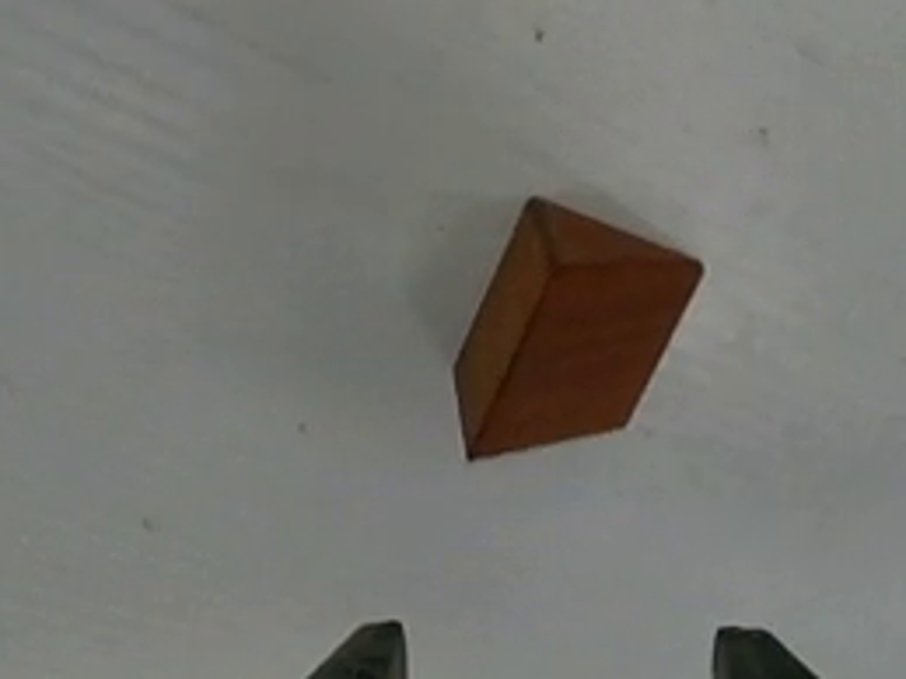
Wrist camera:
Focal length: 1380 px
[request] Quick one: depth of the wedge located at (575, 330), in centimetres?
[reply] approximately 17.1 centimetres
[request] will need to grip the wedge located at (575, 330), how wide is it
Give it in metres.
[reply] approximately 0.024 metres
